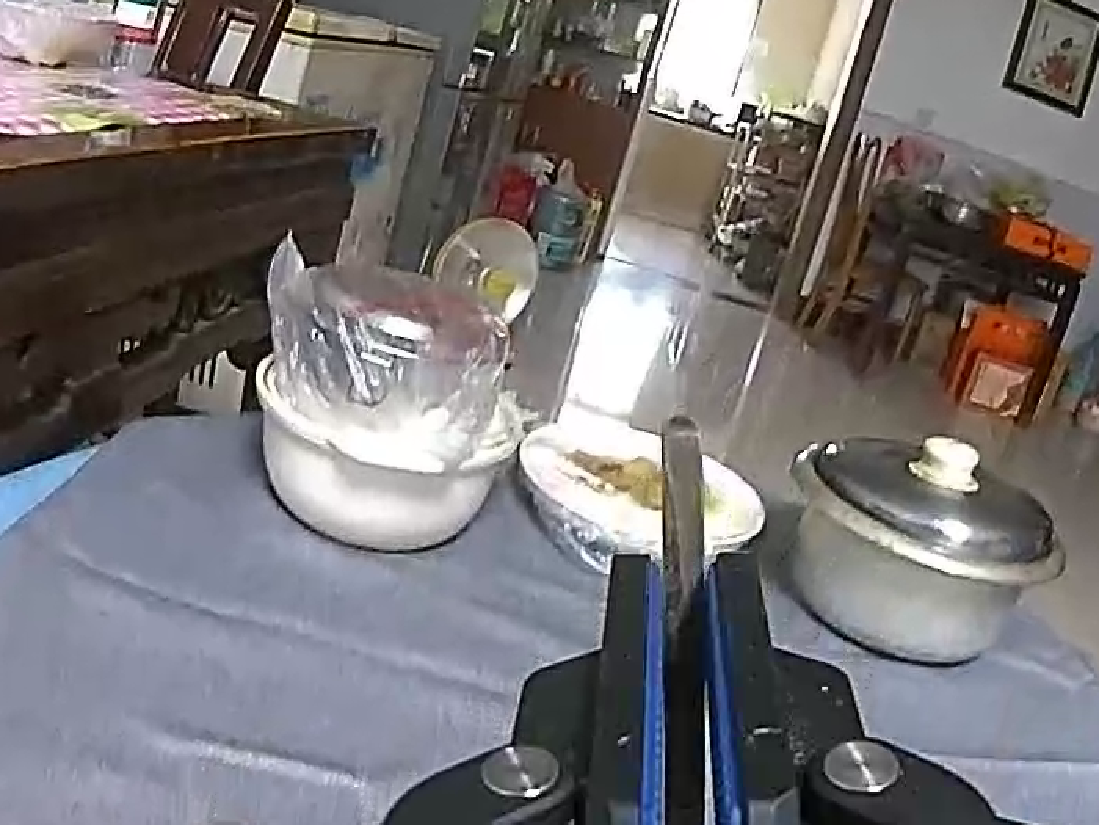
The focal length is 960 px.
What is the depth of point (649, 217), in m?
5.348
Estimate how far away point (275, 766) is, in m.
0.382
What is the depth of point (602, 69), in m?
4.823
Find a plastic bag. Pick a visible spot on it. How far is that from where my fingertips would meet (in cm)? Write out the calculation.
Where the fingertips would meet: at (664, 583), depth ≈ 13.1 cm
Plastic bag: at (384, 356), depth ≈ 55.9 cm
Ahead = object depth − fingertip depth = 55.9 − 13.1 = 42.8 cm
Right of the fingertips ≈ -16.8 cm
Down from the fingertips ≈ -2.0 cm
Straight-line distance = √(ahead² + right² + down²) = √(42.8² + (-16.8)² + (-2.0)²) = 46.0 cm
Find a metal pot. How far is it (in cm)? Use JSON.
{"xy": [916, 548], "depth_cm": 61.4}
